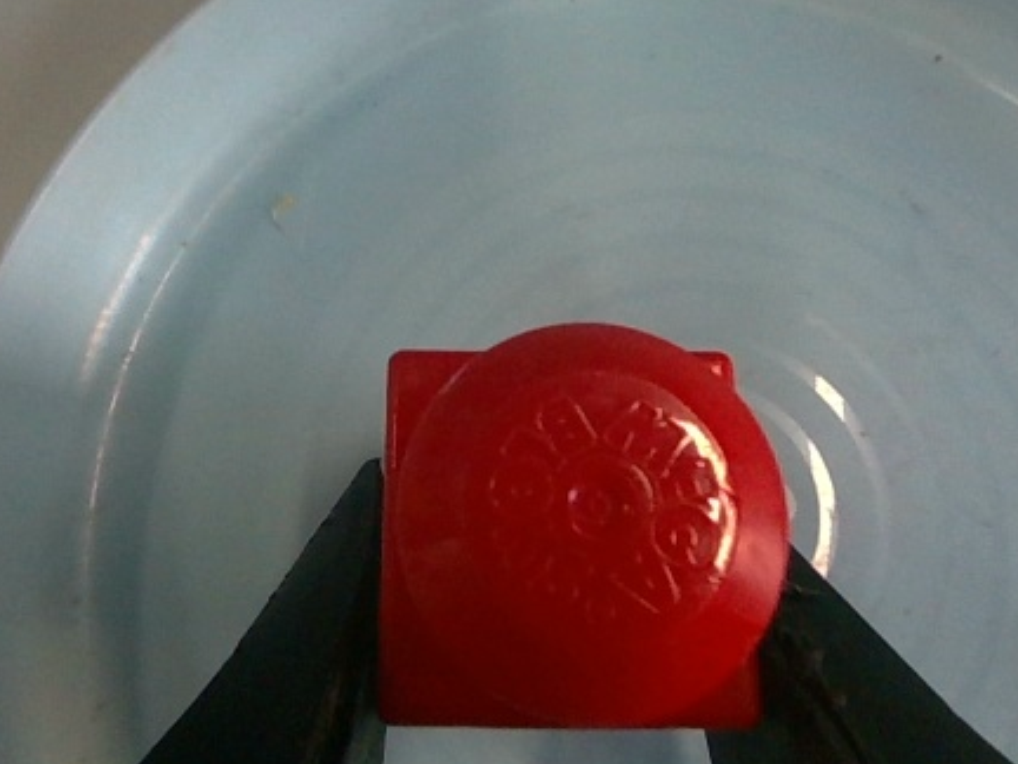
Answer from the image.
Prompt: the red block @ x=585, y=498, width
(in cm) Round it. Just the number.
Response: 3

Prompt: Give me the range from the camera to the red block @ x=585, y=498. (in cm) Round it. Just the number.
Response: 7

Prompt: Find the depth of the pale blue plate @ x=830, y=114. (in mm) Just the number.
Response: 138

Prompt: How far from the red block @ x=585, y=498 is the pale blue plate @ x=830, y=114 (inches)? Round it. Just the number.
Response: 4

